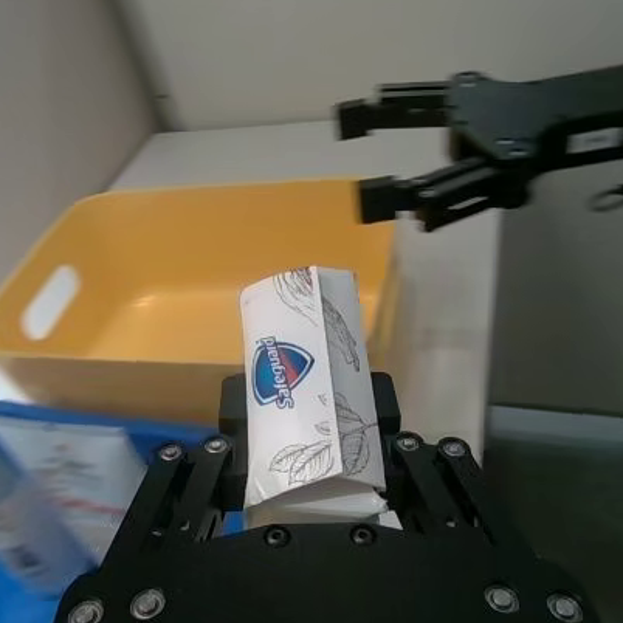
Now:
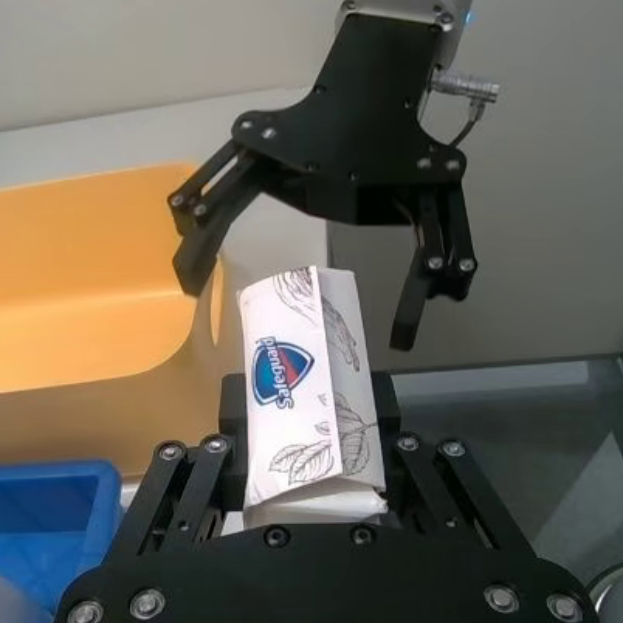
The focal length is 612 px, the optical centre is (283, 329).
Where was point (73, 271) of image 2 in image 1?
[255, 265]
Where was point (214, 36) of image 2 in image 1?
[404, 56]
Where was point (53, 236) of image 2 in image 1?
[244, 231]
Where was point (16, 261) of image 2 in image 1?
[208, 249]
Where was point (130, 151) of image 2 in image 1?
[310, 158]
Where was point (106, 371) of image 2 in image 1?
hidden
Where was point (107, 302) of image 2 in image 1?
hidden
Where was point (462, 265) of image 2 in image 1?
moved
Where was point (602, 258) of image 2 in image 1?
out of view
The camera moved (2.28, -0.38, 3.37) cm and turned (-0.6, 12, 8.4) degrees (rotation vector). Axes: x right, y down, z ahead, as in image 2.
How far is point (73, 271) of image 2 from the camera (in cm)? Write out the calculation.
Match in image 1: (255, 265)
Lens distortion: small
Without the rotation = (255, 265) rotated by (0.6, -12, -8.4) degrees = (114, 271)
Disparity in x = 114 - 73 = 41 px
Pixels from centre = 114 - 283 = -169 px
Depth = (focal length * move right - pixels from centre * move ahead) / disparity = (612 * 2.28 - (-169) * 3.37) / 41 = (1395.36 - (-569.53)) / 41 = 1964.89 / 41 = 47.9 cm
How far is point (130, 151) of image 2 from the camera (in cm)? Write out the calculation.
Match in image 1: (310, 158)
Lens distortion: small
Without the rotation = (310, 158) rotated by (0.6, -12, -8.4) degrees = (155, 155)
Disparity in x = 155 - 130 = 25 px
Pixels from centre = 155 - 283 = -128 px
Depth = (focal length * move right - pixels from centre * move ahead) / disparity = (612 * 2.28 - (-128) * 3.37) / 25 = (1395.36 - (-431.36)) / 25 = 1826.72 / 25 = 73.1 cm
